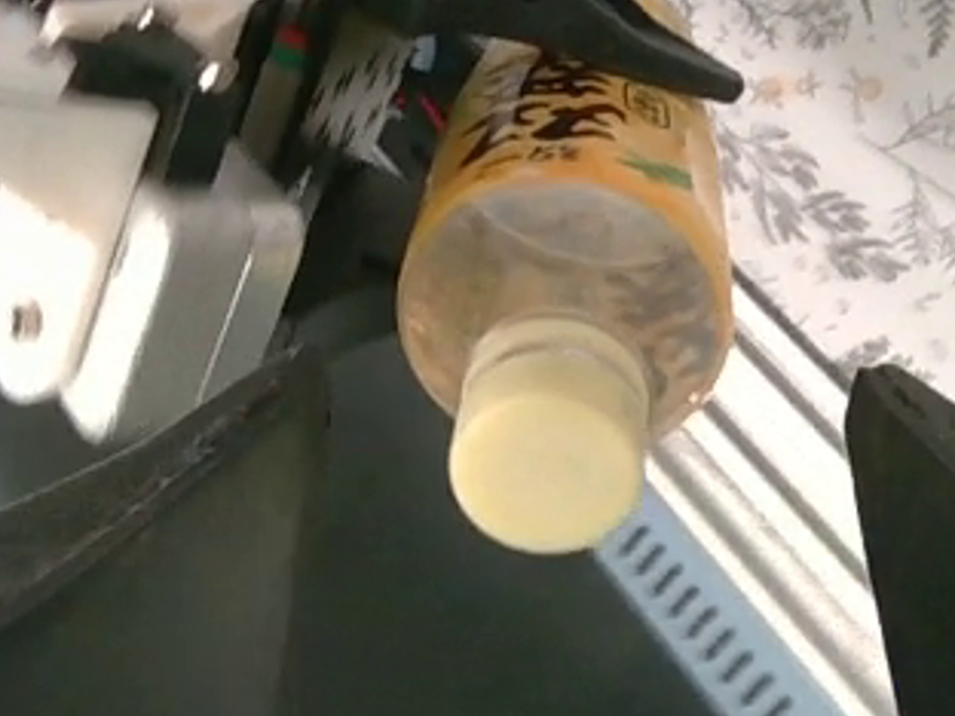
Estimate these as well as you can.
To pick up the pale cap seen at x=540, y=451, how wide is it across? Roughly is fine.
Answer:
Probably around 0.03 meters.
